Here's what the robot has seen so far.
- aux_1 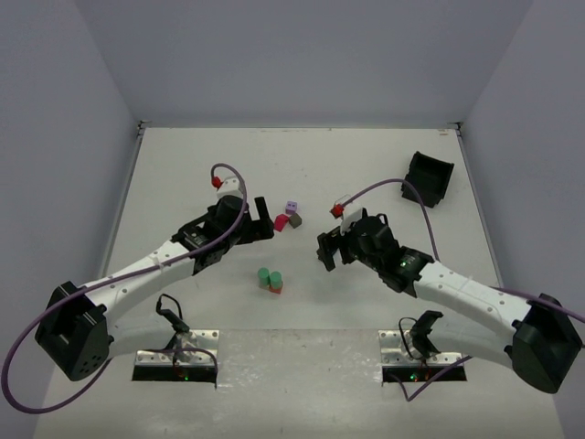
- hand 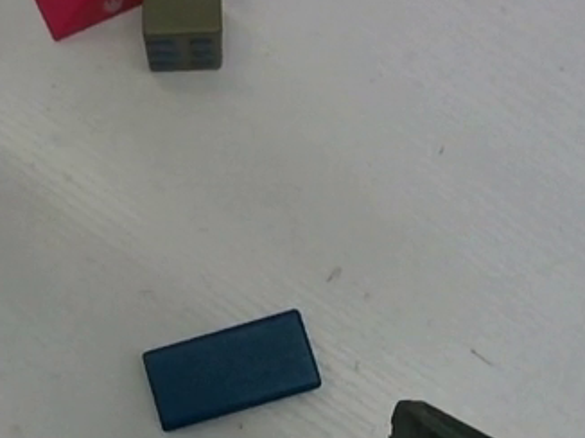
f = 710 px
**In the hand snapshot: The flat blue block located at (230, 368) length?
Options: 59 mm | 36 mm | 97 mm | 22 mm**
59 mm

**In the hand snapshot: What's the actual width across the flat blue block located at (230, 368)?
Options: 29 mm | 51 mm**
29 mm

